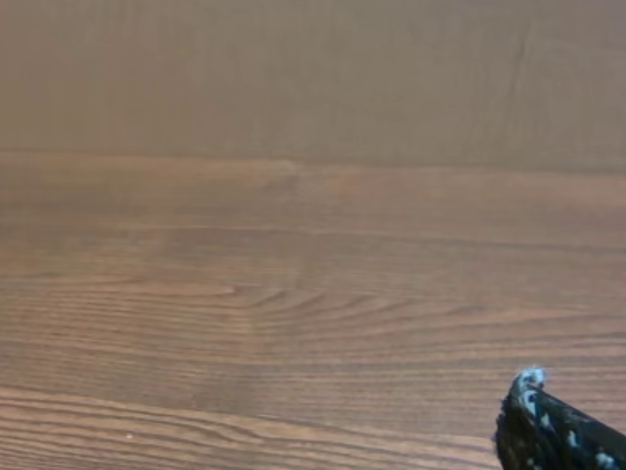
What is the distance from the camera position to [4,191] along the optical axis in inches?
21.56

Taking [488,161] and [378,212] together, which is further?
[488,161]

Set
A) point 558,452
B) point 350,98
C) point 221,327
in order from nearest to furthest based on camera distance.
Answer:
point 558,452 → point 221,327 → point 350,98

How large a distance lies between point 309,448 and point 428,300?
0.520 ft

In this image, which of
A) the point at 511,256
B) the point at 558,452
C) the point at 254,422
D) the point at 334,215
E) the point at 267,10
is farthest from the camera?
the point at 267,10

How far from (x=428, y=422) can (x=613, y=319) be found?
0.570 ft

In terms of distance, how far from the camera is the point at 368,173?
601mm

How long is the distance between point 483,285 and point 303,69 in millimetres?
305

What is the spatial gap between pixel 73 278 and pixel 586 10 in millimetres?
540

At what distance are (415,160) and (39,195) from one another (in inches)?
16.63

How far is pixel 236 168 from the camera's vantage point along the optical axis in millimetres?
606

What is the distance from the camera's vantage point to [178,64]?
58.4 centimetres

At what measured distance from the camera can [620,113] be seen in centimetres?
58.6

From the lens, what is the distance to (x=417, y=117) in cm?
60.0

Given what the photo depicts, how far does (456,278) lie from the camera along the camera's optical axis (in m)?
0.43

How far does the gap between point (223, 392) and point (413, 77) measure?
403mm

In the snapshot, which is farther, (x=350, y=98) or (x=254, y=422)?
(x=350, y=98)

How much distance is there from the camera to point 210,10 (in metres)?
0.55

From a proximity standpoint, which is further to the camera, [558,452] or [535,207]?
[535,207]

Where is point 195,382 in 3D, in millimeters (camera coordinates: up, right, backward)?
(-92, -74, -326)

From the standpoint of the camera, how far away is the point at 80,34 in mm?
575

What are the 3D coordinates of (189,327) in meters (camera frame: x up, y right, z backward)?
(-0.066, -0.088, -0.370)

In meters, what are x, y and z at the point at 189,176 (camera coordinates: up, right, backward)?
(0.066, -0.141, -0.587)
